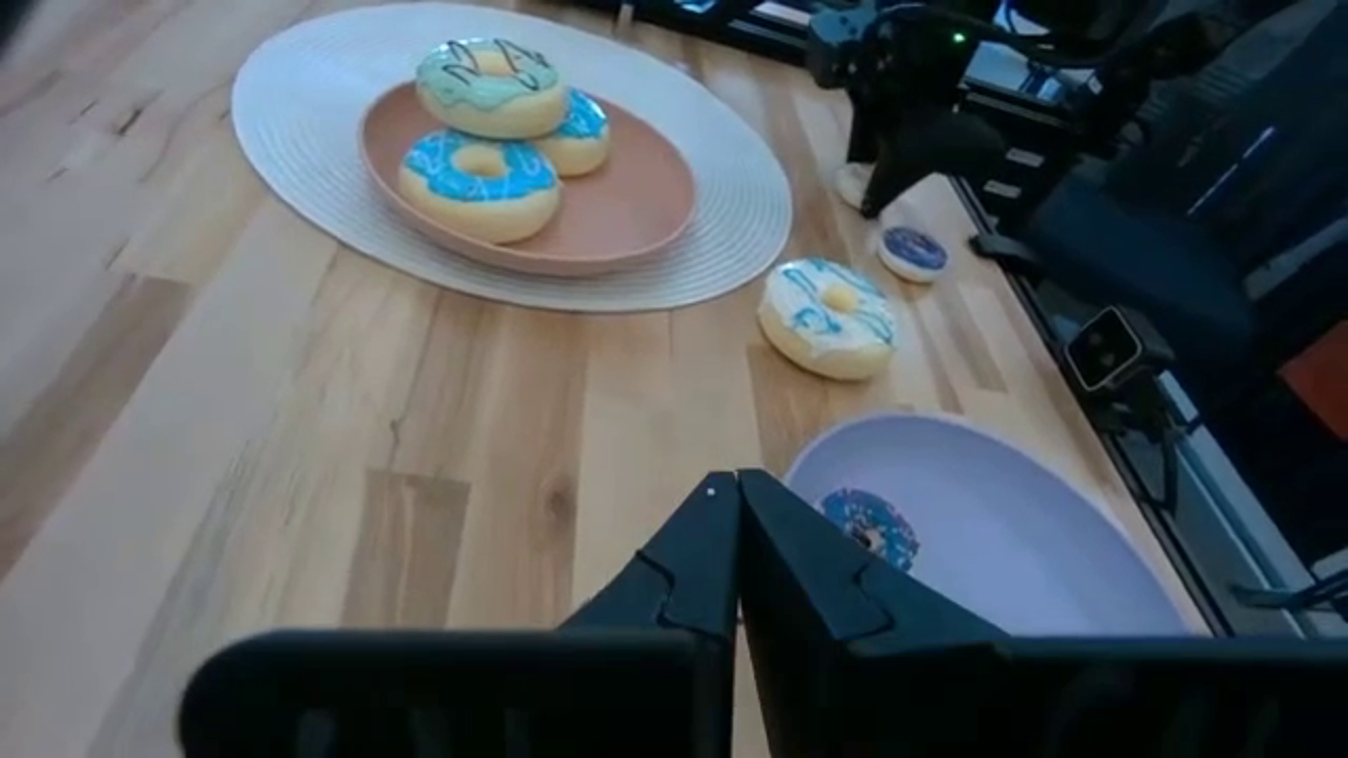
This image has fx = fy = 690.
If this photo were flipped top-to-bottom, which side of the cream donut seen at <826, 316> would the pale donut seen at <489, 83> be on: right or left? -> left
If someone pokes the left side of the cream donut seen at <826, 316> from the camera's perspective, does it slide closer or farther with respect to the pale donut seen at <489, 83>? -> farther
If y grows downward from the top of the photo, does the pale donut seen at <489, 83> have a bigger y than the tiny purple donut seen at <858, 512>? -> no
